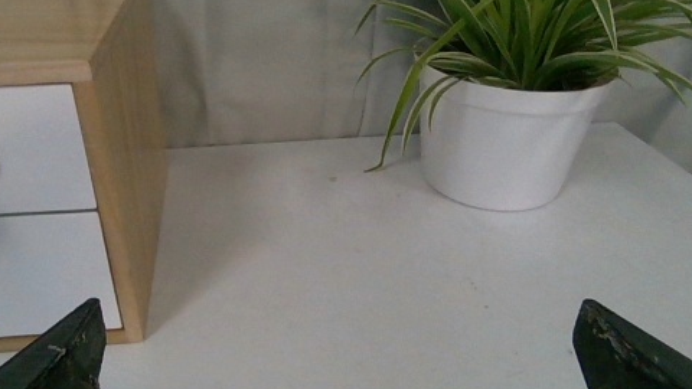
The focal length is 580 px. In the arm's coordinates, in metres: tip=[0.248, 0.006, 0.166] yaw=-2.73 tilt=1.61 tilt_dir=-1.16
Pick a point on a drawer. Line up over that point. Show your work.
Drawer: at (36, 143)
Where the gripper would land: below the image
Gap right in the image: about -0.146 m
Gap up in the image: about 0.214 m
Image right, in the arm's axes = (cos(yaw), sin(yaw)) = (cos(-2.73), sin(-2.73)) = (-0.916, -0.400)
Image up, in the arm's axes = (-sin(yaw), cos(yaw)) = (0.400, -0.916)
Move = gap right * image right + gap up * image up = -0.146 * (-0.916, -0.400) + 0.214 * (0.400, -0.916) = (0.219, -0.138) m
Goal = tip + move = (0.248, 0.006) + (0.219, -0.138) = (0.467, -0.132) m
Distance to move = sqrt(0.219^2 + (-0.138)^2) = 0.259 m
Lined up to begin with (within 0.02 m)? 0.259 >= 0.02, so no
